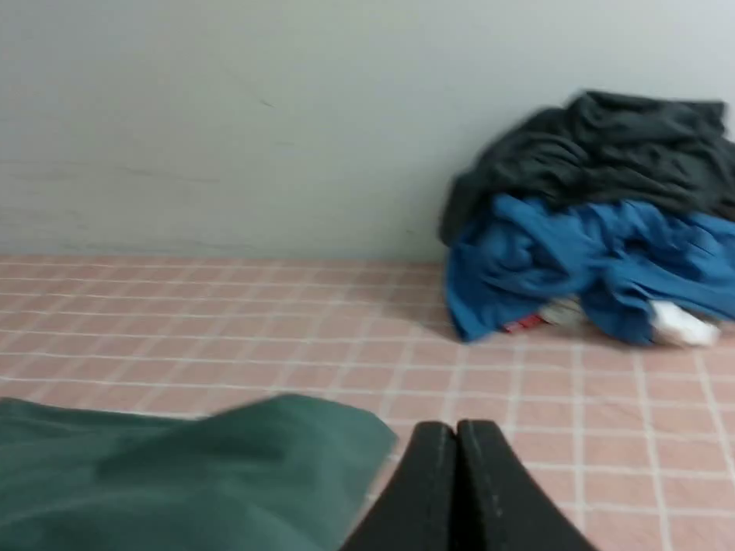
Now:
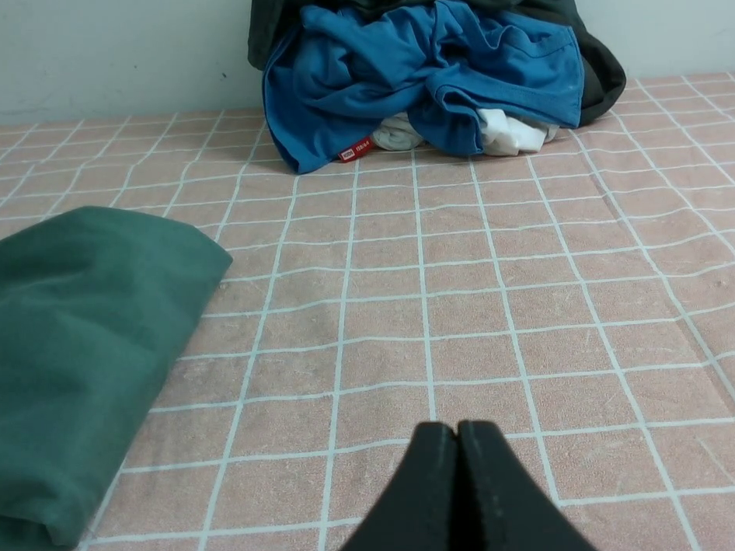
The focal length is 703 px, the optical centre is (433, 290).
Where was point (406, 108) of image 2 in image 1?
[578, 291]
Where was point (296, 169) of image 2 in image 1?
[464, 337]
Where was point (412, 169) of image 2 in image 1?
[576, 349]
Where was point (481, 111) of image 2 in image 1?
[653, 304]
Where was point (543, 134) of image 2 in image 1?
[715, 329]
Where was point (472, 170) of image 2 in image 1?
[636, 358]
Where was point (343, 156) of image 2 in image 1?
[508, 327]
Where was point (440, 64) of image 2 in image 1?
[619, 256]
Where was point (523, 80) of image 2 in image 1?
[701, 276]
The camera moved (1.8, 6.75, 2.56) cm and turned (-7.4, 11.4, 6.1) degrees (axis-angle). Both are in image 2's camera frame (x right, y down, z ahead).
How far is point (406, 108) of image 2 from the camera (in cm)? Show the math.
Same point in image 1: (578, 291)
Lens distortion: small
Corrected for the turn = (578, 291) rotated by (7.4, -11.4, -6.1) degrees = (431, 193)
Disparity in y = 193 - 108 = 85 px
Pixels from centre = 193 - 290 = -97 px
Depth = (focal length * move down - pixels from centre * move ahead) / disparity = (703 * 6.75 - (-97) * 2.56) / 85 = (4745.25 - (-248.32)) / 85 = 4993.57 / 85 = 58.7 cm
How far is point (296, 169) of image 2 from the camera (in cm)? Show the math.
Same point in image 1: (464, 337)
Lens distortion: small
Corrected for the turn = (464, 337) rotated by (7.4, -11.4, -6.1) degrees = (323, 250)
Disparity in y = 250 - 169 = 81 px
Pixels from centre = 250 - 290 = -40 px
Depth = (focal length * move down - pixels from centre * move ahead) / disparity = (703 * 6.75 - (-40) * 2.56) / 81 = (4745.25 - (-102.4)) / 81 = 4847.65 / 81 = 59.8 cm
